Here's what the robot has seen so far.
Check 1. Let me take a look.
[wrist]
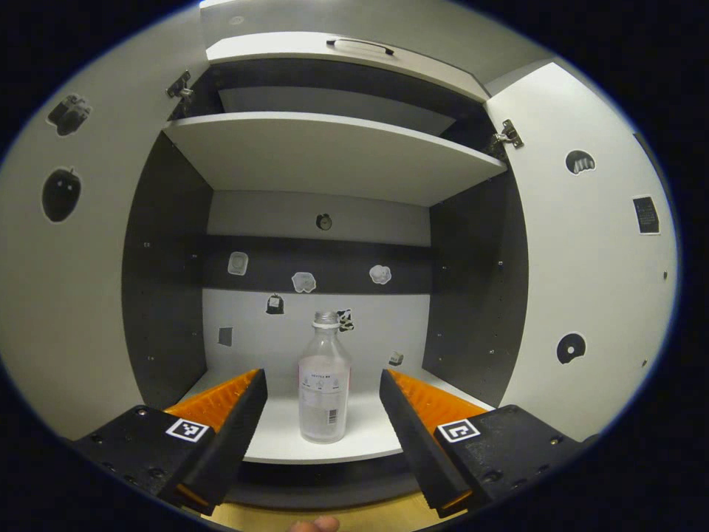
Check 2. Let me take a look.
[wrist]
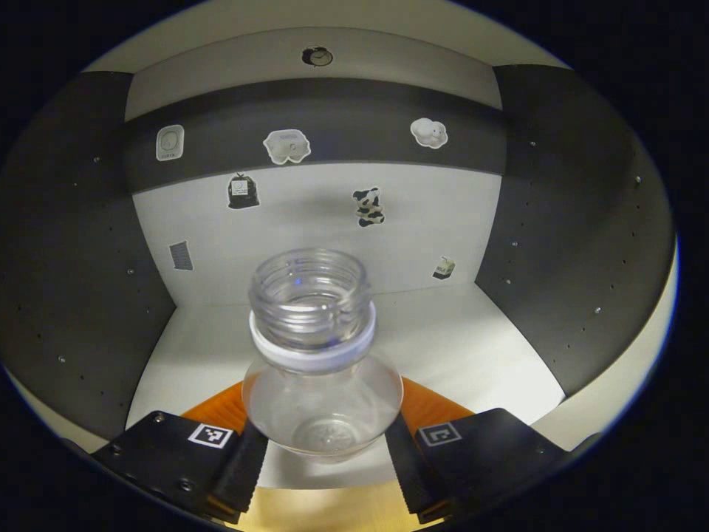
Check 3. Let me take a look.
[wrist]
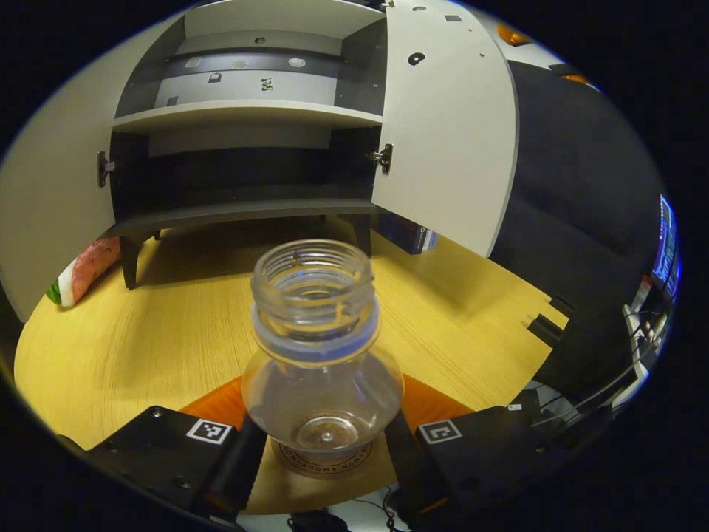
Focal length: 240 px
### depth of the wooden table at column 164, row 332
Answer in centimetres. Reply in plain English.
The wooden table at column 164, row 332 appears at a camera distance of 22.5 cm.

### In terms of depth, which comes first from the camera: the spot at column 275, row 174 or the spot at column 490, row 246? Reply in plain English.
Of the spot at column 490, row 246 and the spot at column 275, row 174, the one nearer the lens is the spot at column 490, row 246.

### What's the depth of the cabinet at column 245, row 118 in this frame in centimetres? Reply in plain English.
Measured from the camera, the cabinet at column 245, row 118 is 32.4 cm away.

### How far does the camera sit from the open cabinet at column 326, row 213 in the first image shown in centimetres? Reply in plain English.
The open cabinet at column 326, row 213 in the first image shown is at a depth of 46.8 cm.

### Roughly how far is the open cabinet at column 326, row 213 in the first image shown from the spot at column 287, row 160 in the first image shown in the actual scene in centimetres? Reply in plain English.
The real-world distance between the open cabinet at column 326, row 213 in the first image shown and the spot at column 287, row 160 in the first image shown is approximately 16.7 cm.

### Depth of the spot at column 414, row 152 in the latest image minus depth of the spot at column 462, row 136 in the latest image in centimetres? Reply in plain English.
The offset in depth of the spot at column 414, row 152 in the latest image relative to the spot at column 462, row 136 in the latest image is 7.5 cm.

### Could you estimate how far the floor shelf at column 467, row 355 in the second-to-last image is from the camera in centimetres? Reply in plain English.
The camera's distance to the floor shelf at column 467, row 355 in the second-to-last image comes out to 23.8 cm.

